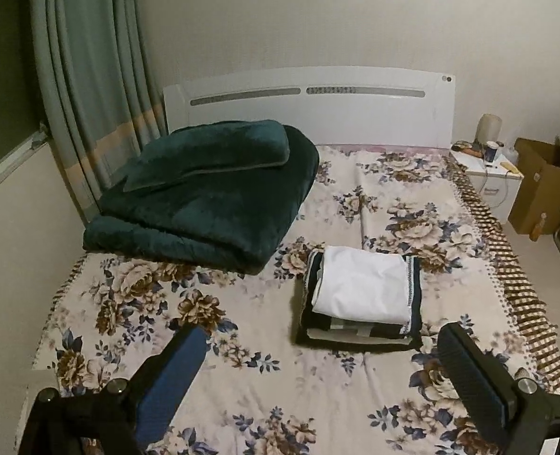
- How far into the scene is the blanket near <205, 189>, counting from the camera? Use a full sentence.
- The blanket near <205, 189> sits 100.7 cm from the camera.
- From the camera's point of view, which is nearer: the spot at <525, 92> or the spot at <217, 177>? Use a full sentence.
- Looking at the spot at <525, 92> and the spot at <217, 177>, the camera sits closer to the spot at <217, 177>.
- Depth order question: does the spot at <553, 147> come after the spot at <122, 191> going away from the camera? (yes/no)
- yes
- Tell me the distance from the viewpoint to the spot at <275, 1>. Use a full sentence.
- The camera depth at the spot at <275, 1> is 126.3 cm.
